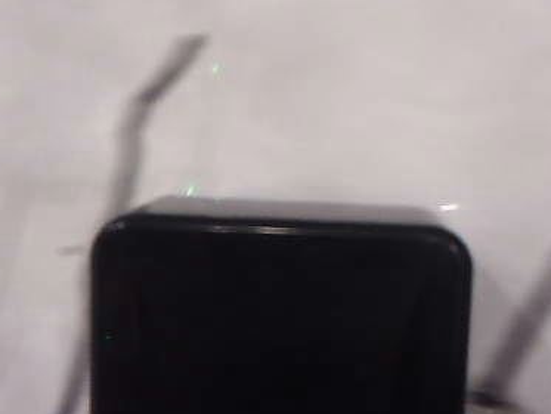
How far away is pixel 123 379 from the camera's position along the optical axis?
9.5 cm

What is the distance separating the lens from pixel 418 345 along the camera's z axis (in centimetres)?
9.3

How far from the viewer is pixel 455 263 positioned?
3.64 inches

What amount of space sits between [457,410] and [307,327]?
25 millimetres

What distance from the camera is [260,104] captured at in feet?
0.381

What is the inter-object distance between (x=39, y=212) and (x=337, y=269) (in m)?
0.060

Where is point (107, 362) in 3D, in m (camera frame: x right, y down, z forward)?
(-0.023, 0.022, 0.095)

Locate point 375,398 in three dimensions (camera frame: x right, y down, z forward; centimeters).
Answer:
(1.4, 2.7, 9.5)

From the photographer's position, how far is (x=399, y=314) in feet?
0.305

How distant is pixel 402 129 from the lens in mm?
113

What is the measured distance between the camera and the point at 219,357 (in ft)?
0.312

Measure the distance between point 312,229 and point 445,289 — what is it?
0.020 meters

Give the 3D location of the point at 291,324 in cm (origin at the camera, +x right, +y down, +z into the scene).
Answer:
(0.2, 1.7, 9.5)

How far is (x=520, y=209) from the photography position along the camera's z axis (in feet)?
0.366

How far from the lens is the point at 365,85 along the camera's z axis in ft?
0.372
